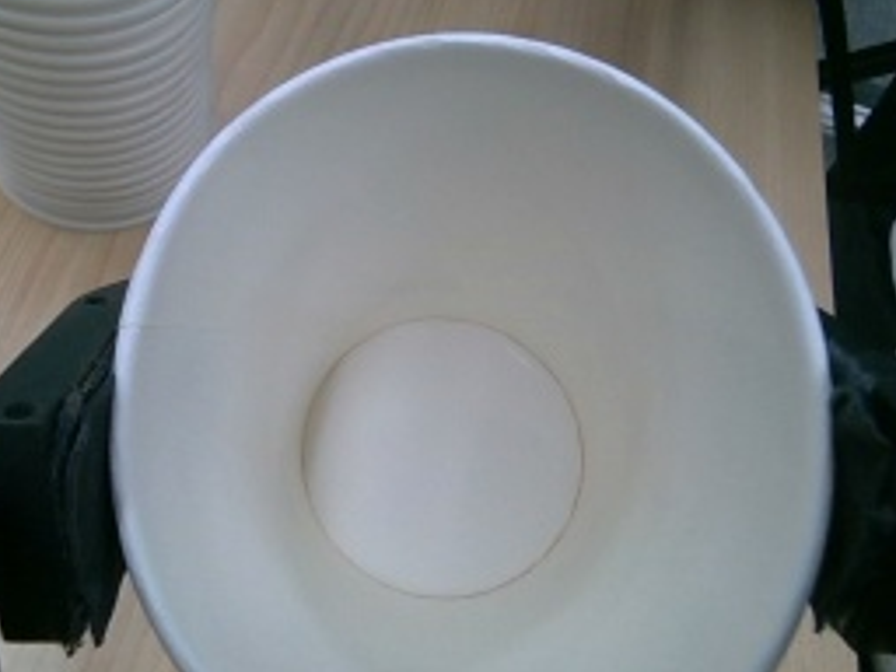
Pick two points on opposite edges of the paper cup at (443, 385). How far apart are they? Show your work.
Real size: about 7.1 cm
Endpoints: (117, 385), (824, 385)
Size in pixels = 824 - 117 = 707 px
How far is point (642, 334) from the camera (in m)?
0.094
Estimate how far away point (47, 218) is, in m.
0.238
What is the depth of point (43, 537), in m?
0.069
